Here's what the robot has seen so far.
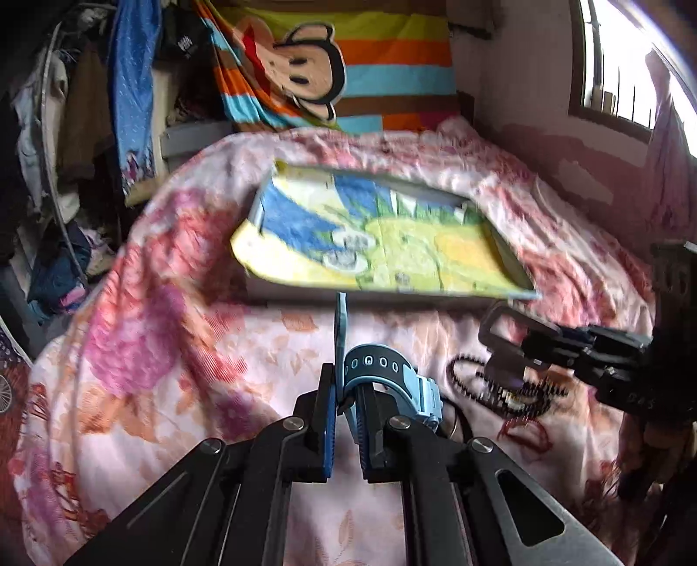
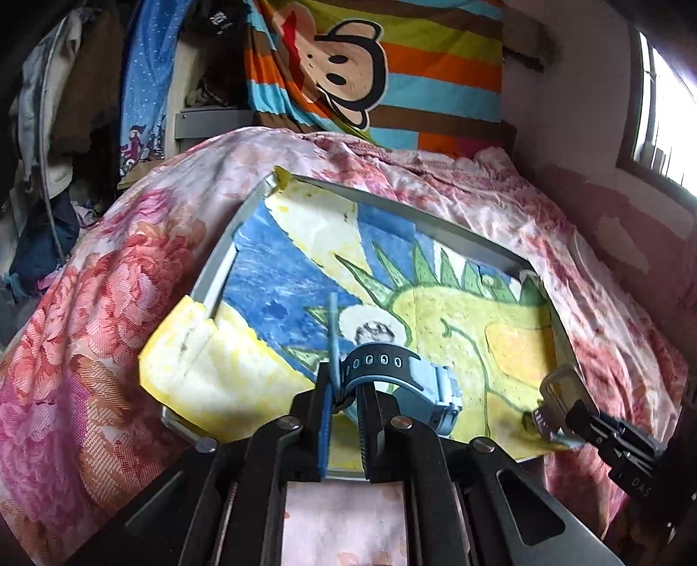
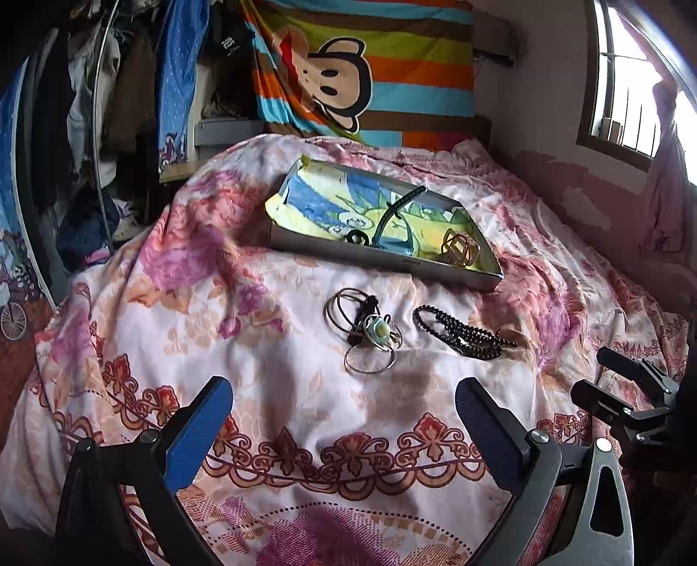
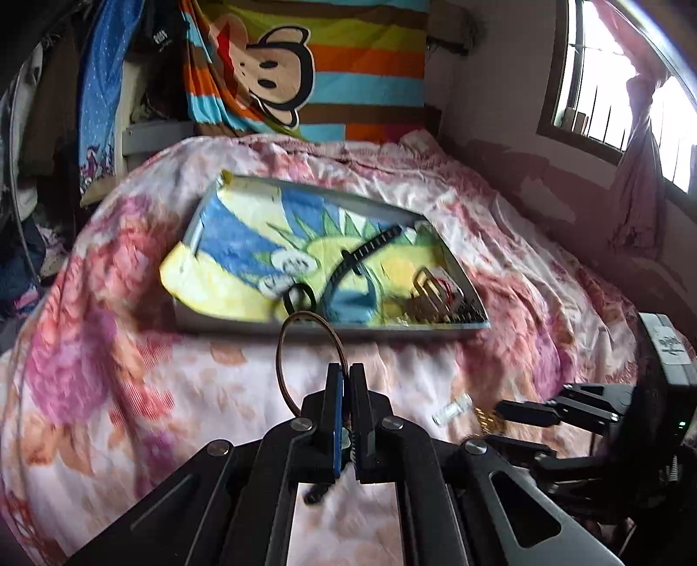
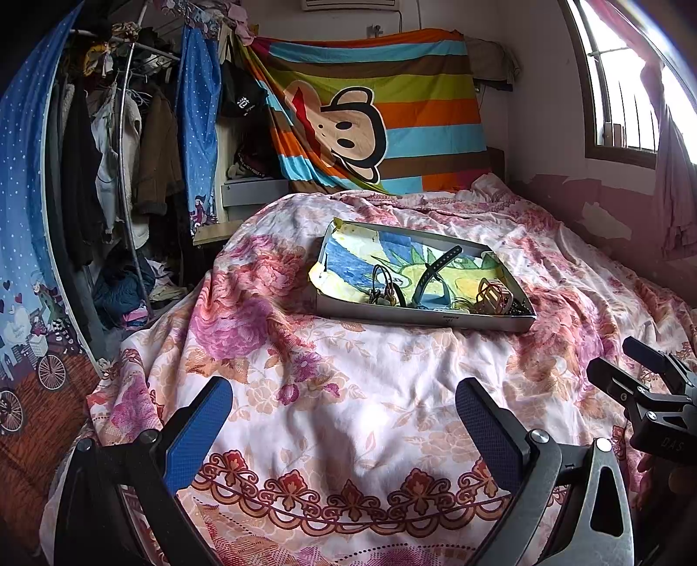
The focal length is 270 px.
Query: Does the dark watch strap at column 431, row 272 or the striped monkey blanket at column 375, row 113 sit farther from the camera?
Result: The striped monkey blanket
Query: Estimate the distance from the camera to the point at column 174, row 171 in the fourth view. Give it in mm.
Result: Around 382 millimetres
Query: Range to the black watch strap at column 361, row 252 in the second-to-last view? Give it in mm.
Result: Around 222 millimetres
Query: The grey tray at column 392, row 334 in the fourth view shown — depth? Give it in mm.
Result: Around 263 millimetres
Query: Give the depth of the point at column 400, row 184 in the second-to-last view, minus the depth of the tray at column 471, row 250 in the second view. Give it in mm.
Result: 568 millimetres
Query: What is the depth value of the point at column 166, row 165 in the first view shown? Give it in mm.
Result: Around 1013 millimetres
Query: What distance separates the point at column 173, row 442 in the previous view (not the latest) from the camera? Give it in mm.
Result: Around 122 millimetres
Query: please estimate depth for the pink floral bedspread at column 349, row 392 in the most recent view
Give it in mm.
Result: Around 232 millimetres
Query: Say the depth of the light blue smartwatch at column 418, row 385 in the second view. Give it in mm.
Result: Around 108 millimetres
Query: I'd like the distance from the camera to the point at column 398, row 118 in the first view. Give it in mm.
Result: Around 1336 millimetres
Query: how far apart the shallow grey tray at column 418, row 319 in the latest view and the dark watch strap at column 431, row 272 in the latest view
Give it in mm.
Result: Around 64 millimetres
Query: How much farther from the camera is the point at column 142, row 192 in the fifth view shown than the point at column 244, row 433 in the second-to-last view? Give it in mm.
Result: 514 millimetres
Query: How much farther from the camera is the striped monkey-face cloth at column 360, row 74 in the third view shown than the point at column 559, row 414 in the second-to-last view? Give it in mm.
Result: 1047 millimetres
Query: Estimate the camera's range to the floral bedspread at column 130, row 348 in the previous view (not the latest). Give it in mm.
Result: Around 162 millimetres
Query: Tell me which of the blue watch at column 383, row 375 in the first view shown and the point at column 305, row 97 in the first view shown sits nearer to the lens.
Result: The blue watch at column 383, row 375 in the first view shown
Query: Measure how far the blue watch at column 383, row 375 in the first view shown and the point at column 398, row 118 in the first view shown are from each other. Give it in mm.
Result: Around 1723 millimetres
